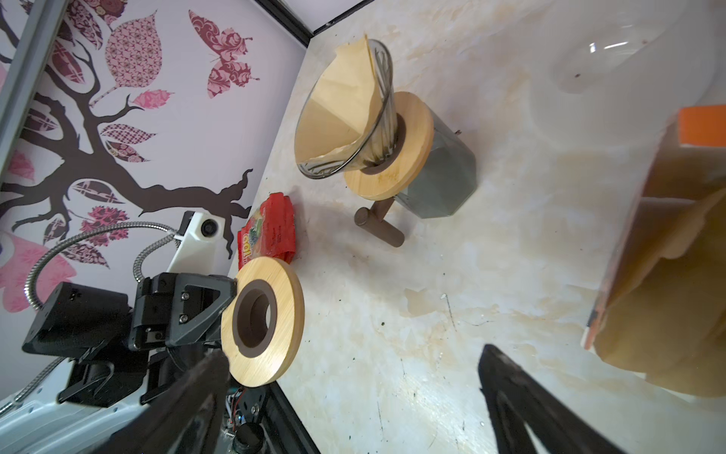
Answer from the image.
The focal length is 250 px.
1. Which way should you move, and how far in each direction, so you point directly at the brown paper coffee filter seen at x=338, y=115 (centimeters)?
1.0 centimeters left, then 5.8 centimeters up.
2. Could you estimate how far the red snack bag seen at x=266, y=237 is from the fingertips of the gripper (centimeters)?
41.2 centimeters.
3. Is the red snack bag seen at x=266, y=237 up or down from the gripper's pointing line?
Down.
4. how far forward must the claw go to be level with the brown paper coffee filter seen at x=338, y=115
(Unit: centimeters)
19.6 centimeters.
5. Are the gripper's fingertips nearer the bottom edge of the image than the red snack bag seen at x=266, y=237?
Yes.
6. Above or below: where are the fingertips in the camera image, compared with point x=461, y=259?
Below.
